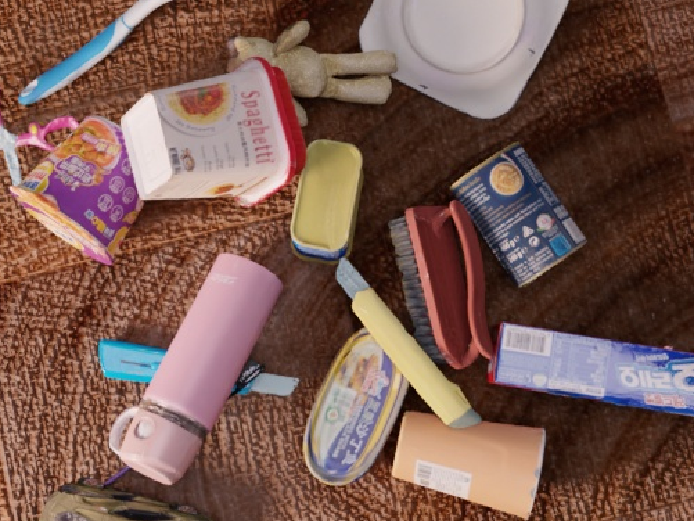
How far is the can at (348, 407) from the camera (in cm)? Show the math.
Opposite edges: (384, 352), (319, 481)
Actual span across the view ≈ 12.7 cm
Apparent span = √((384 − 319)² + (481 − 352)²) = 144 px
Focal length ≈ 1270 px
Depth = focal length × actual span / apparent span = 1270 × 12.7 / 144 = 112.0 cm
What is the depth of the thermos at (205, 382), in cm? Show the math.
Opposite edges: (259, 265), (136, 471)
Actual span across the view ≈ 20.8 cm
Apparent span = √((259 − 136)² + (471 − 265)²) = 240 px
Depth = focal length × actual span / apparent span = 1270 × 20.8 / 240 = 110.1 cm
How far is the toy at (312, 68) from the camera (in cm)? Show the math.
Opposite edges: (229, 41), (387, 101)
Actual span across the view ≈ 15.4 cm
Apparent span = √((387 − 229)² + (101 − 41)²) = 169 px
Depth = focal length × actual span / apparent span = 1270 × 15.4 / 169 = 115.7 cm
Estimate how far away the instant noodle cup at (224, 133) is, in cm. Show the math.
Opposite edges: (133, 174), (298, 120)
Actual span across the view ≈ 14.9 cm
Apparent span = √((298 − 133)² + (174 − 120)²) = 174 px
Depth = focal length × actual span / apparent span = 1270 × 14.9 / 174 = 108.8 cm
